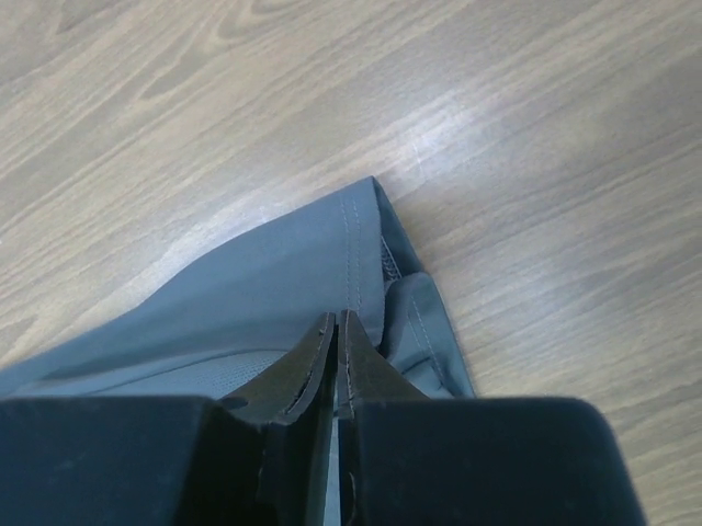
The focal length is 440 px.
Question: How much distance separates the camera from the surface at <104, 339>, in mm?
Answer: Approx. 274 millimetres.

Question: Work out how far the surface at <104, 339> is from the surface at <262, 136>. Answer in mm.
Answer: Approx. 164 millimetres.

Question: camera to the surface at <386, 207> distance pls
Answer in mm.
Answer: Approx. 234 millimetres.

